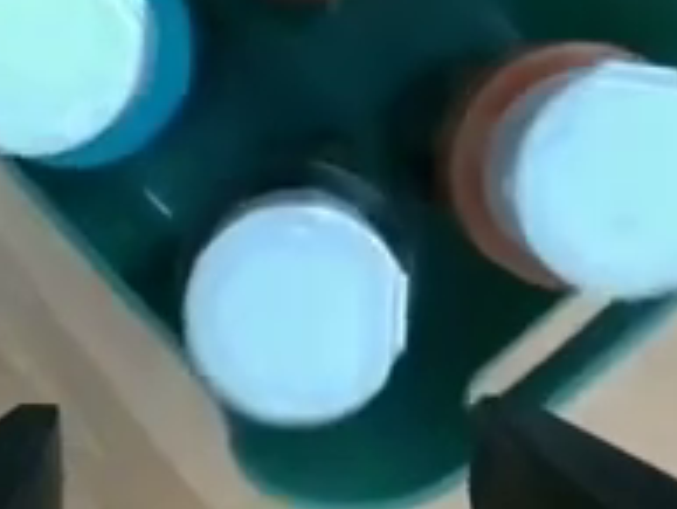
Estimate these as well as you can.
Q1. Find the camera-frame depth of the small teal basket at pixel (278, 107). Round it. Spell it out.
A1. twenty-three centimetres

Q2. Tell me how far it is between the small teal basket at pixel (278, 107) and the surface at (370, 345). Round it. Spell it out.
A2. ten centimetres

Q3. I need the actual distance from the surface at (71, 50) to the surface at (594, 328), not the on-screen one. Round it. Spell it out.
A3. ten centimetres

